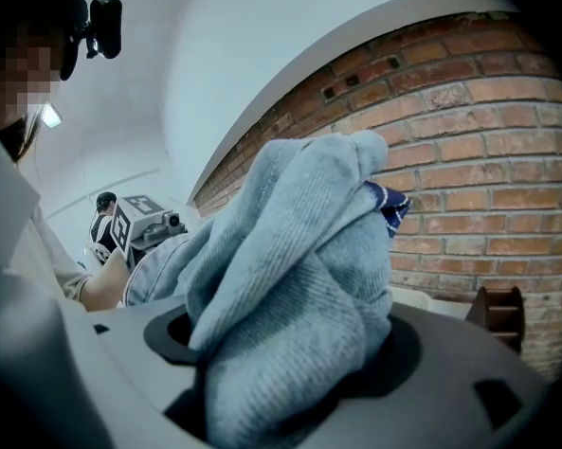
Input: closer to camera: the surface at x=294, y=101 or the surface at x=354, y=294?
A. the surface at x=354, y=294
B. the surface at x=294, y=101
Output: A.
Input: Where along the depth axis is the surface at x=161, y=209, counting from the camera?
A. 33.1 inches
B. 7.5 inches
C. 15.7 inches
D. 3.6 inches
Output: B.
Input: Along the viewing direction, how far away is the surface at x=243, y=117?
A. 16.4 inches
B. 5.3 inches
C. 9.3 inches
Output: A.
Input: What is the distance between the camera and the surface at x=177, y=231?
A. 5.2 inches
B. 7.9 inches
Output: B.
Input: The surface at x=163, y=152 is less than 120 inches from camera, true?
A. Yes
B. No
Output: A.
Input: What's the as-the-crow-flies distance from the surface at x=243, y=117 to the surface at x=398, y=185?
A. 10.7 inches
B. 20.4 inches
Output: B.
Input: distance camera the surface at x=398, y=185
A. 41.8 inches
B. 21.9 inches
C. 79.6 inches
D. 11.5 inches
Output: D.
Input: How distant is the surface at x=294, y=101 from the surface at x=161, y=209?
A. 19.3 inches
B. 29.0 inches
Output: A.
